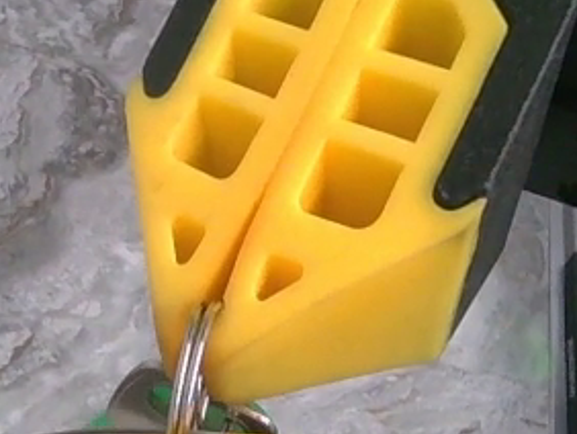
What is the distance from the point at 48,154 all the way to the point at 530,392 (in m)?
0.31

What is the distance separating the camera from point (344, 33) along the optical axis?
0.360ft

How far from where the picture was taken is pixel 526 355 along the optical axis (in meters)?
0.49

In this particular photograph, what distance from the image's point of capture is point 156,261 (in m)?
0.10

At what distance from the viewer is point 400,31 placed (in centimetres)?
11.3

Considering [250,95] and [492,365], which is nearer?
[250,95]

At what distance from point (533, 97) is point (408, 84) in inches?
0.59

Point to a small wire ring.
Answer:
(176, 396)

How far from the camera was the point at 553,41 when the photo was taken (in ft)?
0.34

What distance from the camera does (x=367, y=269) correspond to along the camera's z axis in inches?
3.88

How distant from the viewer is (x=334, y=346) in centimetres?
10.6

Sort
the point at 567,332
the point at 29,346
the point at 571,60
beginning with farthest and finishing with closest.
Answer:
the point at 567,332
the point at 29,346
the point at 571,60

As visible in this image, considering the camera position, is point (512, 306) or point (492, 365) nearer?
point (492, 365)

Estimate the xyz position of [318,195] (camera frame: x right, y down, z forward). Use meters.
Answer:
(0.004, -0.003, 0.108)

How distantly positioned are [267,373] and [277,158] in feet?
0.09

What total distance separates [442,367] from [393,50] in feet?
1.21

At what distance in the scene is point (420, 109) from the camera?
0.11 m

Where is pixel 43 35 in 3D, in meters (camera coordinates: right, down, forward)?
(-0.181, -0.134, 0.572)
